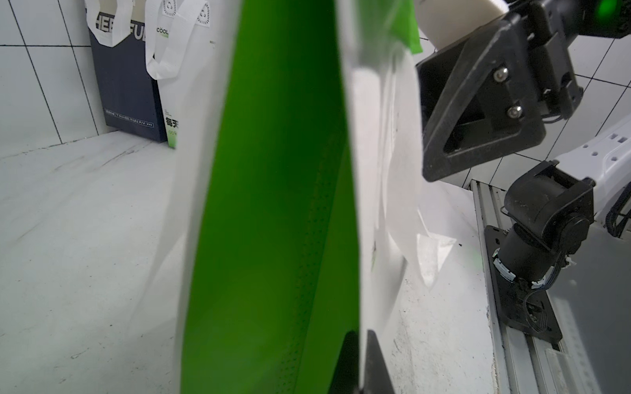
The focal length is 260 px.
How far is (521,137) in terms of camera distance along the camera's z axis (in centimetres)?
12.7

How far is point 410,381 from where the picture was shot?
233 millimetres

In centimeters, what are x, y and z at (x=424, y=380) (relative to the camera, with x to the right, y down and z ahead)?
(10.2, 15.8, 23.5)

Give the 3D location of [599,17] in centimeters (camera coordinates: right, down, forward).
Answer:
(17.6, -10.5, 13.9)

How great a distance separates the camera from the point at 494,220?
18.04 inches

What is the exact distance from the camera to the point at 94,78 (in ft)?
1.823

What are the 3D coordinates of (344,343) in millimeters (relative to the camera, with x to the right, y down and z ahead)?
(10, 44, 86)

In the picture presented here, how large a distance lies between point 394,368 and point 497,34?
257 mm

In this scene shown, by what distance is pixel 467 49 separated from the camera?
0.129 m

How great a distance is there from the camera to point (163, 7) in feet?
1.432

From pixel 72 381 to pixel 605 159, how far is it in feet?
1.737

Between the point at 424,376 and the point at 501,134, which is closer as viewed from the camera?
the point at 501,134

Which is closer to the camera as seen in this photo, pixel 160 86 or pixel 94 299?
pixel 94 299

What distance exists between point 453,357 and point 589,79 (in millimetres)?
552

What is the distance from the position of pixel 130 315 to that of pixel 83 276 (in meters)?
0.073

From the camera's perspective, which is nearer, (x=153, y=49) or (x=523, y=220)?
(x=523, y=220)

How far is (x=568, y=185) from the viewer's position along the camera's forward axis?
267mm

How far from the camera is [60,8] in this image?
0.489 metres

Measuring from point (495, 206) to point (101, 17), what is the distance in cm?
76.6

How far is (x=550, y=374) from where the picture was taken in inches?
9.67

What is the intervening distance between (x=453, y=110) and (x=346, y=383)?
11.7 centimetres

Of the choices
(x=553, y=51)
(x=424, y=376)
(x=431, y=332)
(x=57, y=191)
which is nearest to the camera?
(x=553, y=51)

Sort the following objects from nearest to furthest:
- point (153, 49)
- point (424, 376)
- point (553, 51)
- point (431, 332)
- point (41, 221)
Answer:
point (553, 51) → point (424, 376) → point (431, 332) → point (41, 221) → point (153, 49)
